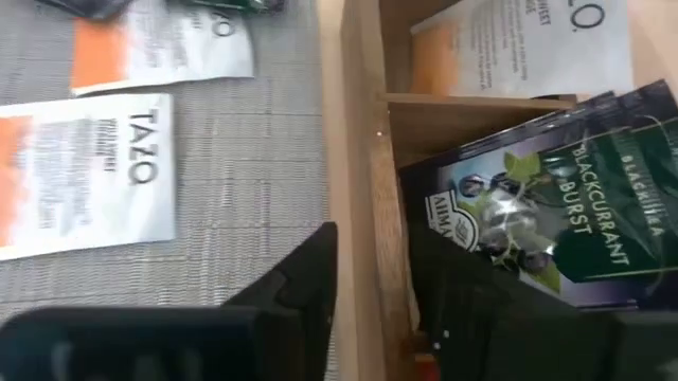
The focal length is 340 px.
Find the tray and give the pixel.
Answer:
(364,159)

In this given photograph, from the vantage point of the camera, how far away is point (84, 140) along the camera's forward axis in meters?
0.14

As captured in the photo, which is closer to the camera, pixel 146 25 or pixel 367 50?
pixel 367 50

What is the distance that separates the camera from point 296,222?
0.460 ft

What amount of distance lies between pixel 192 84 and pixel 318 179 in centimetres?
7.4

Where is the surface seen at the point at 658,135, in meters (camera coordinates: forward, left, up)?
(0.091, -0.086, 0.015)

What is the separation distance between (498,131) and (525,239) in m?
0.04

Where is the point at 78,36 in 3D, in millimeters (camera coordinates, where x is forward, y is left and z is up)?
(162, 122, 73)

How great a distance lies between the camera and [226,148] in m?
0.15

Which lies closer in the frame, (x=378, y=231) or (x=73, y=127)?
(x=378, y=231)

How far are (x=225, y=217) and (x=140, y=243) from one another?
3.3 centimetres

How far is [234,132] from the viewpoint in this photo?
0.497 ft

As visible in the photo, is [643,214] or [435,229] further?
[435,229]

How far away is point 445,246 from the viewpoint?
89 mm

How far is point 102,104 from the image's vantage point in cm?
15.0

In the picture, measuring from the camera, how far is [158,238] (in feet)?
0.43

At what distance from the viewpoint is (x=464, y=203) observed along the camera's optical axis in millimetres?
119

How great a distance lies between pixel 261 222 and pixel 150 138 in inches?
2.38
